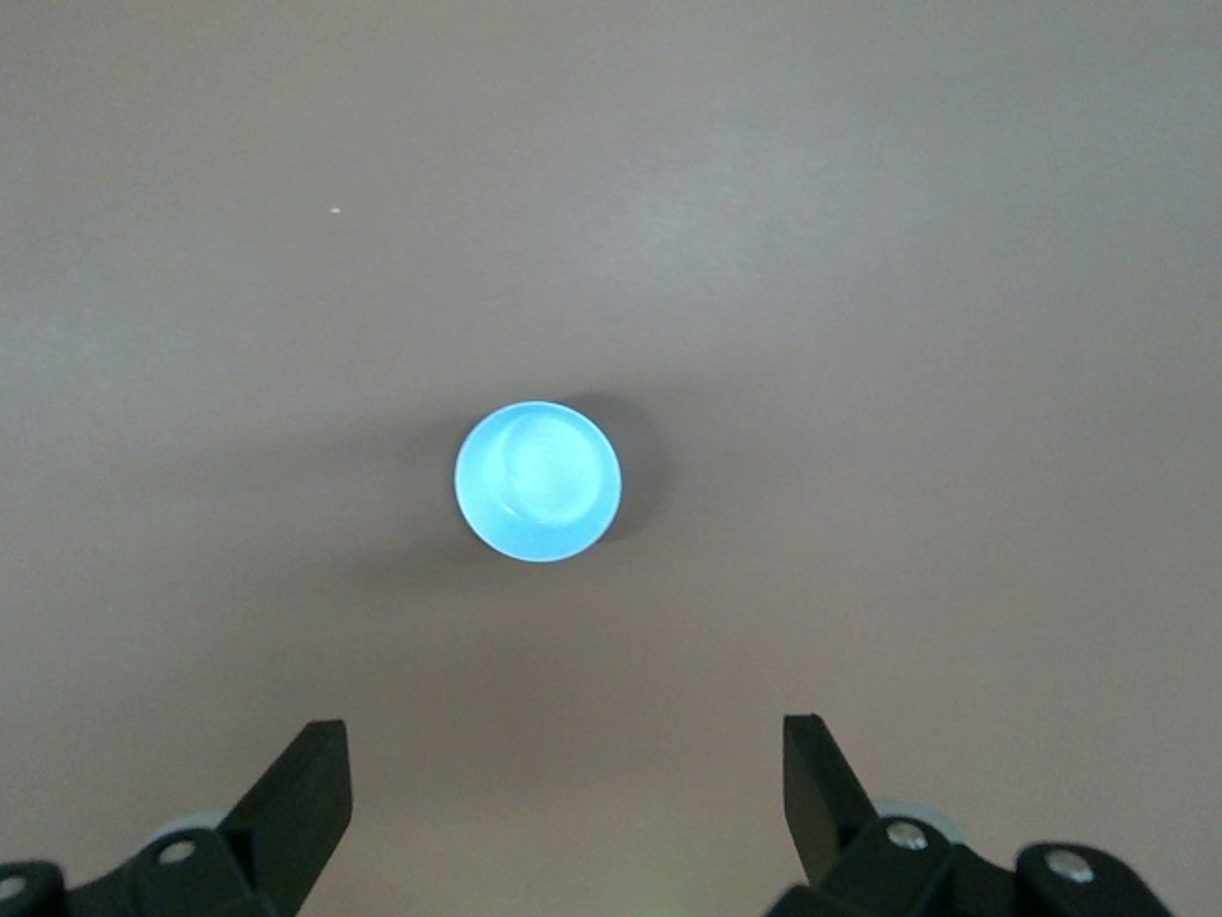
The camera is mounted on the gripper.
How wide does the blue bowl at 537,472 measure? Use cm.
Around 12.3 cm across.

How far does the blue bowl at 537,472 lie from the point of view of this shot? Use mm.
Roughly 575 mm from the viewpoint.

